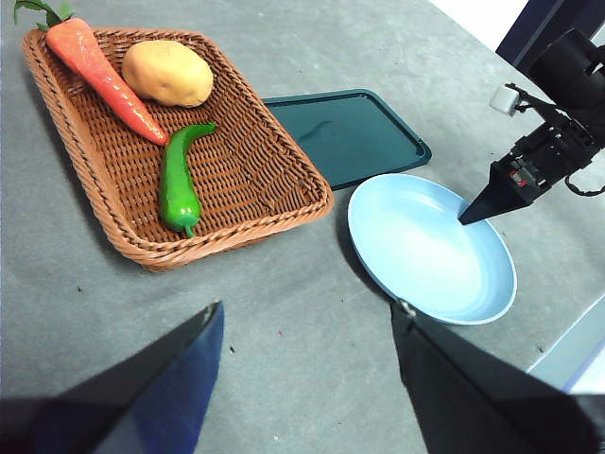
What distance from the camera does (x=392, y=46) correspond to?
822mm

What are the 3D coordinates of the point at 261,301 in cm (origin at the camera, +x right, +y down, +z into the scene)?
(-4.2, 6.3, 36.9)

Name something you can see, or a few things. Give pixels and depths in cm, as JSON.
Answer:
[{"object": "dark green pepper", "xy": [178, 174], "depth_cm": 37.4}, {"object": "carrot", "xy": [105, 71], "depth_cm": 39.7}, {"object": "dark green tray", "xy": [345, 132], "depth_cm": 57.4}, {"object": "plate", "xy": [425, 253], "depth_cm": 47.9}, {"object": "yellow-orange potato", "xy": [168, 72], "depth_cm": 43.0}, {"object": "wicker basket", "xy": [304, 200], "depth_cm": 40.2}]

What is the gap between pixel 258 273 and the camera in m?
0.385

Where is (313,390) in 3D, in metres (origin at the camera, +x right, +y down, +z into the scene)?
(0.003, 0.126, 0.333)

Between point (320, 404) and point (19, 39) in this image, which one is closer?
point (320, 404)

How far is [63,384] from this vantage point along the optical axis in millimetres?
278

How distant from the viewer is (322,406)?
328 mm

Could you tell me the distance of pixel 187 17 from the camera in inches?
24.99

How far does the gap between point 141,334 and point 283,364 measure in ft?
0.357

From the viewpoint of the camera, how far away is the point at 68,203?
365 mm

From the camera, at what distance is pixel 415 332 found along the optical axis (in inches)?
4.30

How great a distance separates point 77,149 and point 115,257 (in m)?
0.088

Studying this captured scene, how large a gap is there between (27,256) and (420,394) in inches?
12.69

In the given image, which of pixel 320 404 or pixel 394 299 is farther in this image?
pixel 394 299

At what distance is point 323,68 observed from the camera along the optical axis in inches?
26.57

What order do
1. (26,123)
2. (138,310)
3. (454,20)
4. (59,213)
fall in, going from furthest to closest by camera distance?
1. (454,20)
2. (26,123)
3. (59,213)
4. (138,310)

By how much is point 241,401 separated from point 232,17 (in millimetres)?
594
